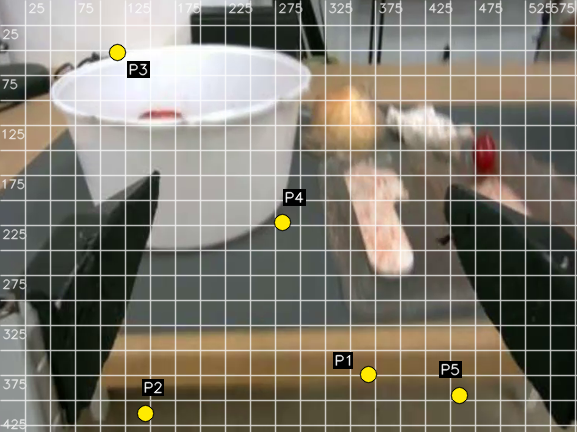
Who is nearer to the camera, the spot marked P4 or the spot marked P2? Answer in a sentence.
Weighing the spot marked P4 against the spot marked P2 for camera distance, the nearer is the spot marked P4.
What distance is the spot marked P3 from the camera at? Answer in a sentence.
The z-distance from the camera to the spot marked P3 is 81.5 cm.
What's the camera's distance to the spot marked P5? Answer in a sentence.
In camera coordinates, the spot marked P5 has a depth of 120.6 cm.
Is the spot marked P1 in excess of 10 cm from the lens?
Yes.
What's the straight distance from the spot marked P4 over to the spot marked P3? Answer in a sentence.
The estimated distance from the spot marked P3 to the spot marked P4 is 66.7 cm.
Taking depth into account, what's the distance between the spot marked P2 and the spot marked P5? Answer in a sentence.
Taking depth into account, the spot marked P2 and the spot marked P5 are 97.9 cm apart.
